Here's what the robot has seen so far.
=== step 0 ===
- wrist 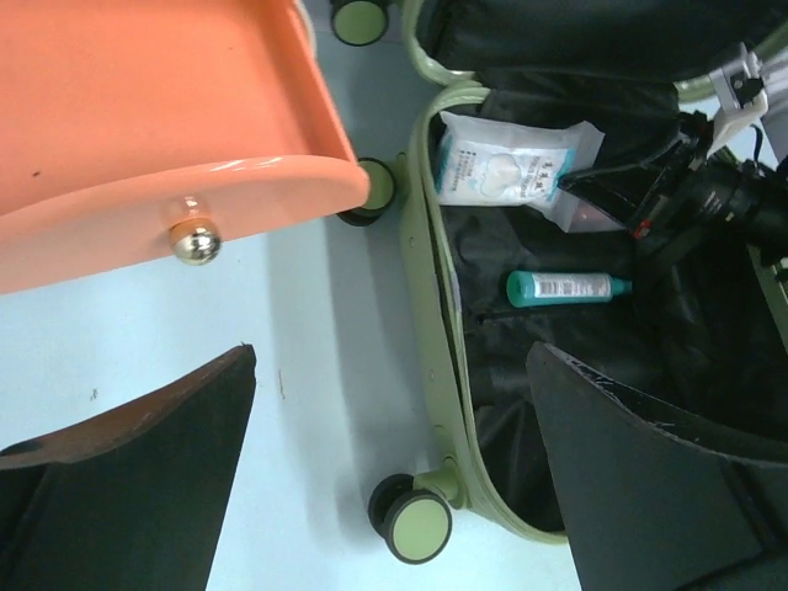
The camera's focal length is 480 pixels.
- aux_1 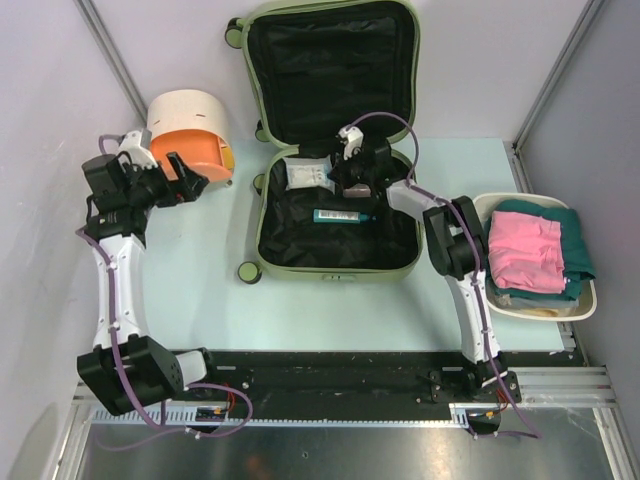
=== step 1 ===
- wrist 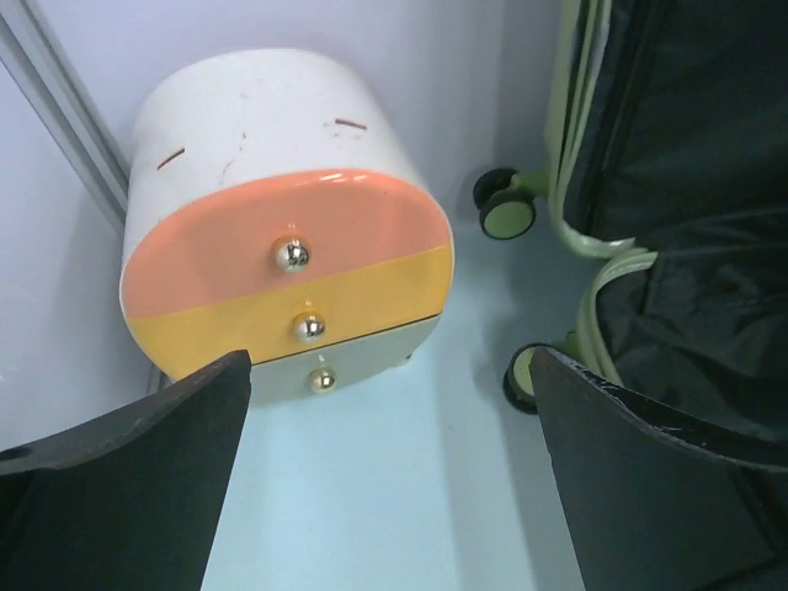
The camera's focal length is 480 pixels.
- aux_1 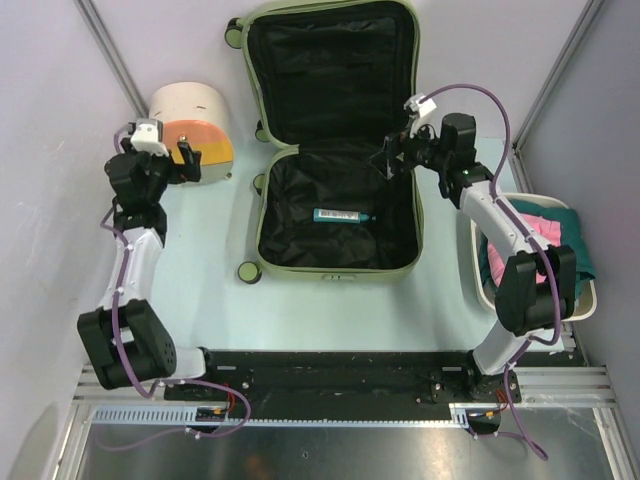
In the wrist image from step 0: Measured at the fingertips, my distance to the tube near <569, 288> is 0.413 meters.
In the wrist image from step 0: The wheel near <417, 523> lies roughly 0.262 meters from the fingertips.
